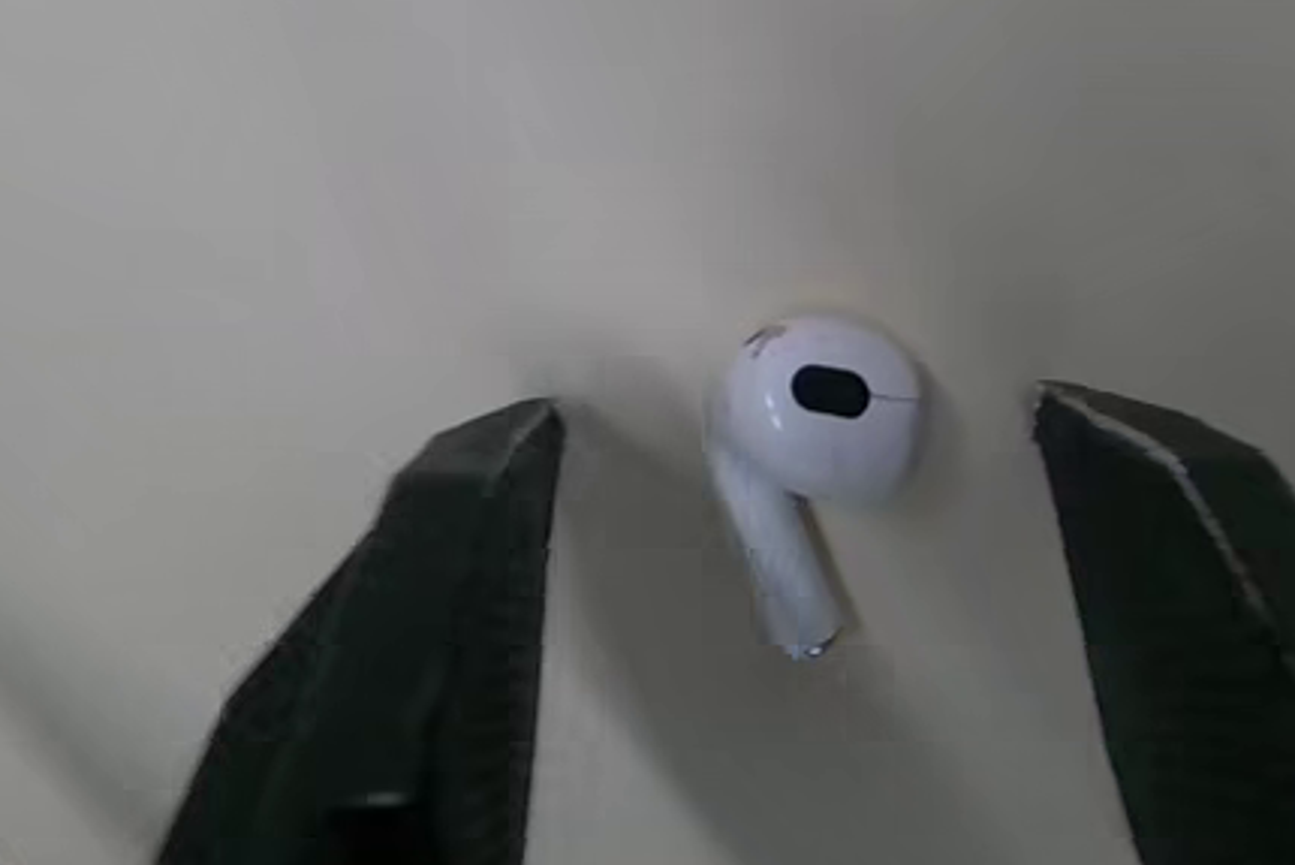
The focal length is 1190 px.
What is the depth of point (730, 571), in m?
0.107
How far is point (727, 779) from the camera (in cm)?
10.9
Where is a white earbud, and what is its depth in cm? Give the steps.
Position in the image: (817, 405)
Endpoints: (752, 573), (860, 324)
Apparent span = √((860 - 752)² + (573 - 324)²) = 271 px
True span ≈ 2.4 cm
Distance from the camera = focal length × true span / apparent span = 1190 × 2.4 / 271 = 10.5 cm
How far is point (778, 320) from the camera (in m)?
0.101
